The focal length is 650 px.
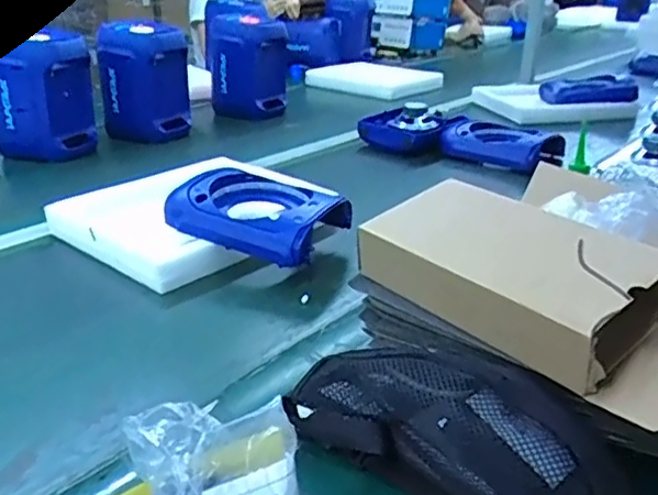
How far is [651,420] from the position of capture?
416 millimetres

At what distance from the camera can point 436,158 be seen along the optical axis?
1.290 meters

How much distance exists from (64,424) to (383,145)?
2.949 feet

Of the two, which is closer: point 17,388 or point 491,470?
point 491,470

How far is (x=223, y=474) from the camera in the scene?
0.386 metres

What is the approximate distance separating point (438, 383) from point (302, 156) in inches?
38.06

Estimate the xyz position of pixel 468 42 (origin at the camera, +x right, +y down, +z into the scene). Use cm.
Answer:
(49.6, -72.9, 233.4)

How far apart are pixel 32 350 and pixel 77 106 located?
25.87 inches

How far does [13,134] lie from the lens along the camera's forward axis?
3.977 ft

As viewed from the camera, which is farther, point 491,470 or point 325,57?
point 325,57

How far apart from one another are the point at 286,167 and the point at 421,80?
1.605 feet

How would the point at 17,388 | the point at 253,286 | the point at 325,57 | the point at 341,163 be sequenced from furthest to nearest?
1. the point at 325,57
2. the point at 341,163
3. the point at 253,286
4. the point at 17,388

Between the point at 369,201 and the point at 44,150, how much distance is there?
2.141 ft

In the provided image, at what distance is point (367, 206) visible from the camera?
1417mm

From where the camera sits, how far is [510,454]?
1.446 ft

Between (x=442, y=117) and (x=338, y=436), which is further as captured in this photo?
(x=442, y=117)

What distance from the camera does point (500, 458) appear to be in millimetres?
447

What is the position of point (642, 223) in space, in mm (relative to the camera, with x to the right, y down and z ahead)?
(261, -20, 545)

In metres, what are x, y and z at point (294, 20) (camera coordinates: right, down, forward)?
(-0.103, -0.684, 1.981)

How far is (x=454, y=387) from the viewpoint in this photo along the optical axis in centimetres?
48.7

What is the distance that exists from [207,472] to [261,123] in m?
1.261

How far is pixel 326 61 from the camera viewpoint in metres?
2.120

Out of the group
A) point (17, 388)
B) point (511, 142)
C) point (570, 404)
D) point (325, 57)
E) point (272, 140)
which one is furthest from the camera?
point (325, 57)
